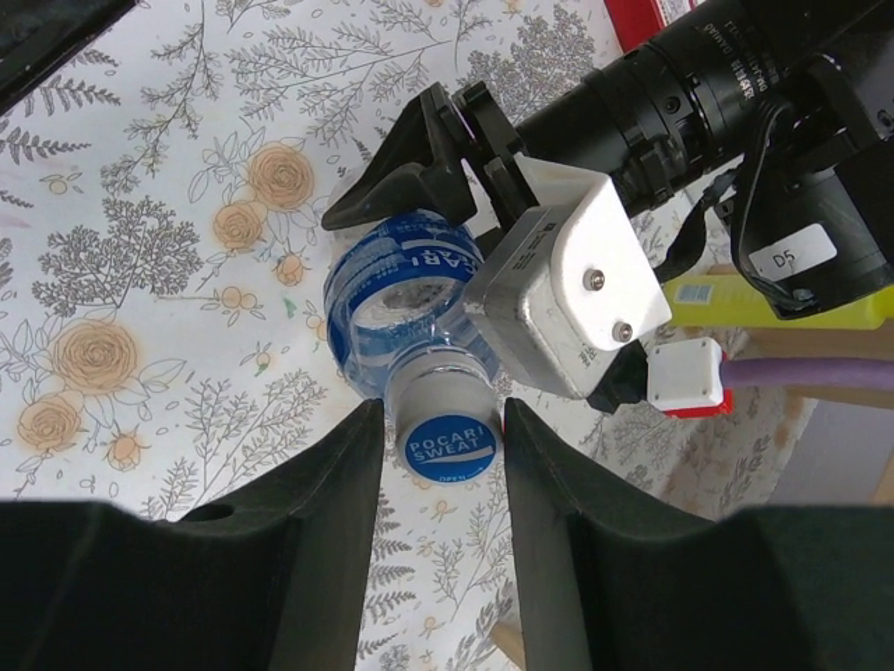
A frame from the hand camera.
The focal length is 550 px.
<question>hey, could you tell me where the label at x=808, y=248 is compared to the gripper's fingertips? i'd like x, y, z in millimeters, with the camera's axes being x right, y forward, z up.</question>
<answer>(124, 36, 51)</answer>
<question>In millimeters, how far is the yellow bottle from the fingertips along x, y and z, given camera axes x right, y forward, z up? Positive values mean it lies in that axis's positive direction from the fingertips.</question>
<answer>(217, 312, 54)</answer>
